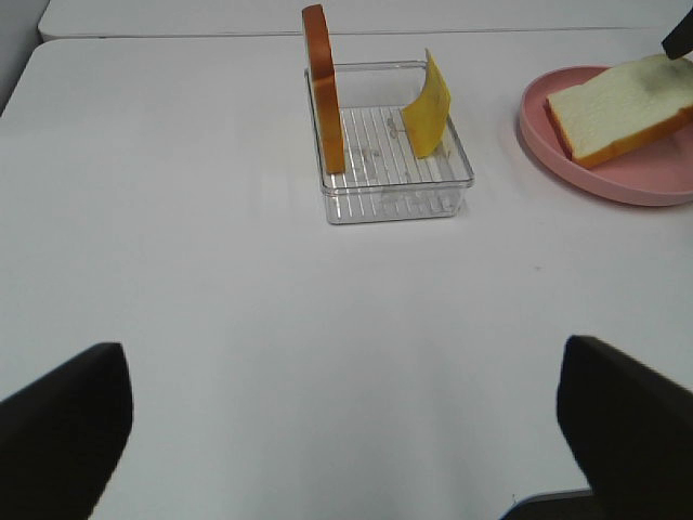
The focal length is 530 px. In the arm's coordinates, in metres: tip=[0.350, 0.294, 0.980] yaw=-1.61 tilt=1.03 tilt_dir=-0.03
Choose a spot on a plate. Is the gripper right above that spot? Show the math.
Plate: pixel (606, 184)
Spot straight below the gripper: below the image
Error right in the image ≈ 0.241 m
Error up in the image ≈ 0.287 m
Image right, in the arm's axes = (cos(yaw), sin(yaw)) = (cos(-1.61), sin(-1.61)) = (-0.039, -0.999)
Image up, in the arm's axes = (-sin(yaw), cos(yaw)) = (0.999, -0.039)
Move = error right × image right + error up × image up = 0.241 × (-0.039, -0.999) + 0.287 × (0.999, -0.039) = (0.277, -0.252) m
New position = tip + move = (0.350, 0.294) + (0.277, -0.252) = (0.627, 0.042) m
Distance to move = √(0.277² + (-0.252)²) = 0.374 m
Lined up (within 0.02 m)? 0.374 ≥ 0.02, so no
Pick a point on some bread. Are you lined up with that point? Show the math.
Bread: pixel (316, 87)
Spot straight below the gripper: below the image
Error right in the image ≈ -0.020 m
Error up in the image ≈ 0.322 m
Image right, in the arm's axes = (cos(yaw), sin(yaw)) = (cos(-1.61), sin(-1.61)) = (-0.039, -0.999)
Image up, in the arm's axes = (-sin(yaw), cos(yaw)) = (0.999, -0.039)
Move = error right × image right + error up × image up = -0.020 × (-0.039, -0.999) + 0.322 × (0.999, -0.039) = (0.322, 0.007) m
New position = tip + move = (0.350, 0.294) + (0.322, 0.007) = (0.672, 0.301) m
Distance to move = √(0.322² + 0.007²) = 0.322 m
Lined up (within 0.02 m)? 0.322 ≥ 0.02, so no
